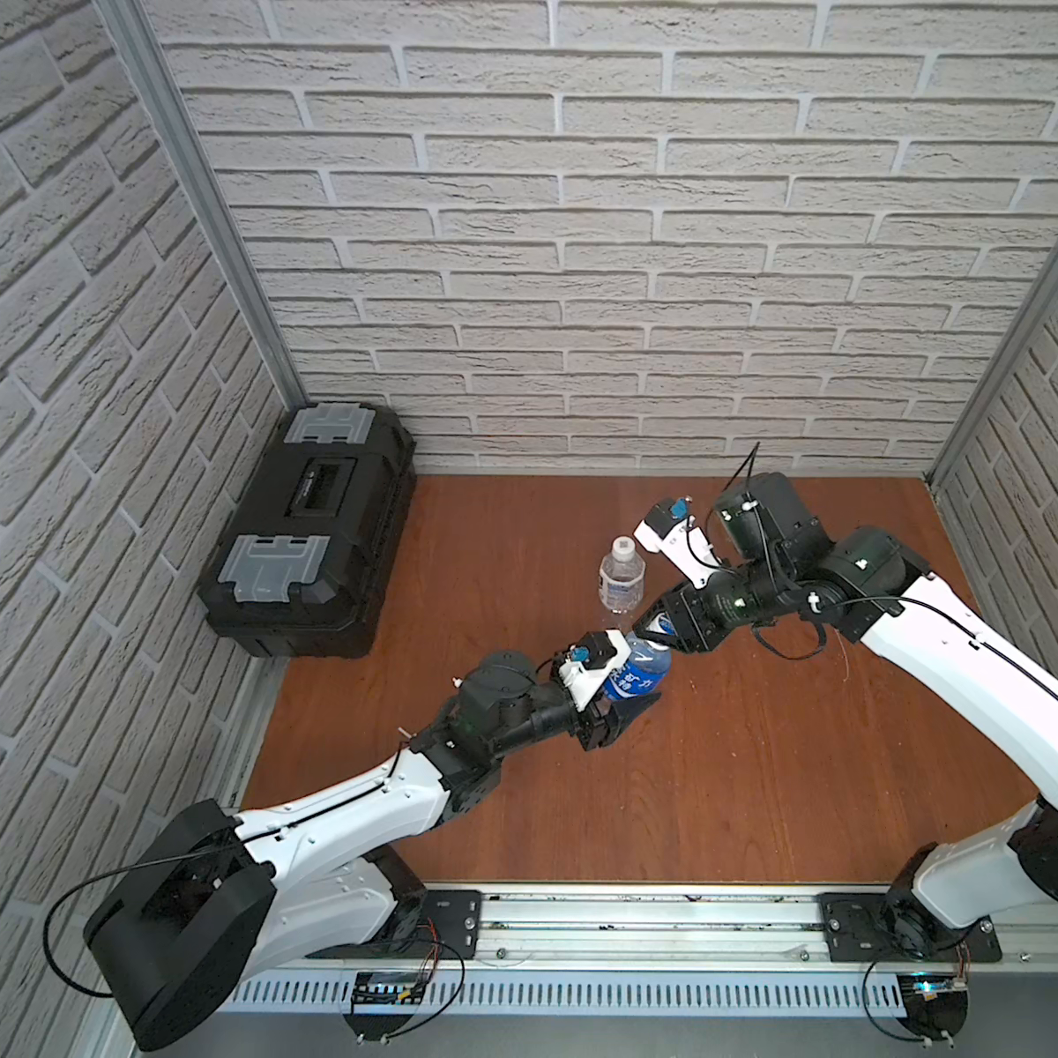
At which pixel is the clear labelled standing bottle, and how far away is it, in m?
(622, 579), 0.871 m
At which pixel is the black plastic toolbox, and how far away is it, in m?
(303, 564), 0.870 m
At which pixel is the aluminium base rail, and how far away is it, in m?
(602, 949), 0.740 m
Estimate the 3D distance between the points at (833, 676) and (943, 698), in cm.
51.3
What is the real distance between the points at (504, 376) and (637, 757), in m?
0.661
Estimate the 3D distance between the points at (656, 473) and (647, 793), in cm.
61.0
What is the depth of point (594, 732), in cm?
67.4
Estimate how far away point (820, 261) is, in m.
0.943
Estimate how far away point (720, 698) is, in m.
0.943
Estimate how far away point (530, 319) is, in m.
1.023
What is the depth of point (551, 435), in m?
1.210
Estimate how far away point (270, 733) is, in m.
0.911
